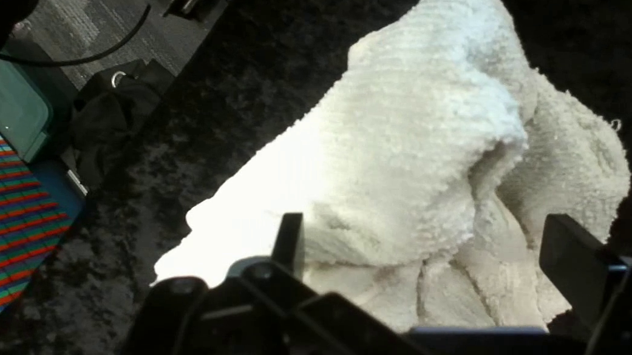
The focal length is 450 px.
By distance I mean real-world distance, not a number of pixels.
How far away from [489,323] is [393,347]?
0.404ft

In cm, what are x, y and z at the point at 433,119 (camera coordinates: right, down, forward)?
(3.5, -1.7, 12.9)

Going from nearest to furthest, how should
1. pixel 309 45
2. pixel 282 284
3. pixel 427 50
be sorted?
pixel 282 284
pixel 427 50
pixel 309 45

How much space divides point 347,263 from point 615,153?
101 millimetres

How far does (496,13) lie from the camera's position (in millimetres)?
145

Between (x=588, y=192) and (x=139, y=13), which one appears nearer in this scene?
(x=588, y=192)

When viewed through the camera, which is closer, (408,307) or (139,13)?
(408,307)

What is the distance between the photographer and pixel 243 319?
0.374 ft

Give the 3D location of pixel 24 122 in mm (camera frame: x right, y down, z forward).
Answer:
(-802, -153, 1276)

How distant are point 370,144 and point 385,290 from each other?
60 millimetres

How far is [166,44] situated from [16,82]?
42.6 cm

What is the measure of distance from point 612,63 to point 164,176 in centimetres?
22.3

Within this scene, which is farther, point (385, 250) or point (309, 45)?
point (309, 45)

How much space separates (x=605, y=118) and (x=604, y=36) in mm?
32

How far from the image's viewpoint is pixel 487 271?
0.584 ft

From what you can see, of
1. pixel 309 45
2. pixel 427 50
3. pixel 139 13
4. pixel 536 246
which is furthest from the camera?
pixel 139 13

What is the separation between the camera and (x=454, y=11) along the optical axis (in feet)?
0.481

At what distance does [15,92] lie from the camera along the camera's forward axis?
1.267 m

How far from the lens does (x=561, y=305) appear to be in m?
0.180

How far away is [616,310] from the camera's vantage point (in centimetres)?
9.0

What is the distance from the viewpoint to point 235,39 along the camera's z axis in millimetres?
225

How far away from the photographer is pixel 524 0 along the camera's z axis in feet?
0.582

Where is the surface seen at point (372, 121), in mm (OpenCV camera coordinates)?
(18, -18, 141)
